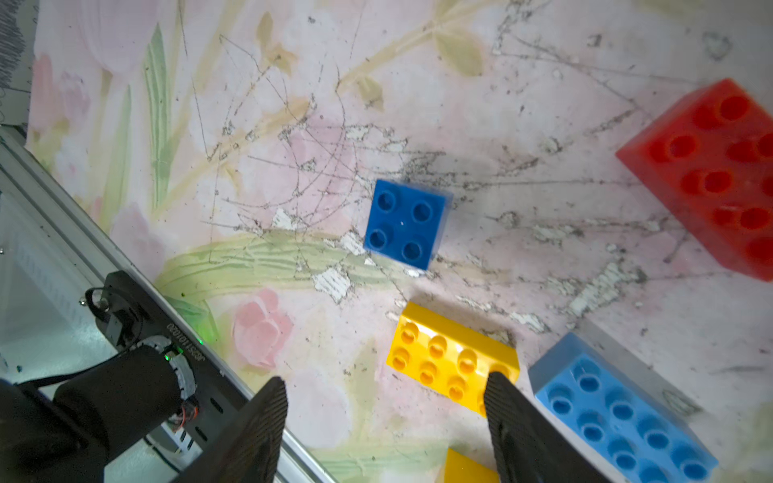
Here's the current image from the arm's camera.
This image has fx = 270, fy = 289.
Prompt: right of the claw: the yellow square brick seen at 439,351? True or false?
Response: true

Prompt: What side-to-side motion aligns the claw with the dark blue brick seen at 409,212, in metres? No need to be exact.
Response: 0.01 metres to the right

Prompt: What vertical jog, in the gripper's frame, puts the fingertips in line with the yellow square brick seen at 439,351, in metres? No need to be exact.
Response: 0.03 metres down

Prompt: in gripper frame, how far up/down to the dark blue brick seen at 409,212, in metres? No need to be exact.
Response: 0.04 metres up

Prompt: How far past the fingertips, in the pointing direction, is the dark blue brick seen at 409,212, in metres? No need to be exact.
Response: approximately 0.05 metres

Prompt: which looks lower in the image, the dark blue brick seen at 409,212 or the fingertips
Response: the fingertips

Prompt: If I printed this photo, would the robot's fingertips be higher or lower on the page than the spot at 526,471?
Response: higher

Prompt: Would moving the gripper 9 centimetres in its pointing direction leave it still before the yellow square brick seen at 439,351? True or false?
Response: false

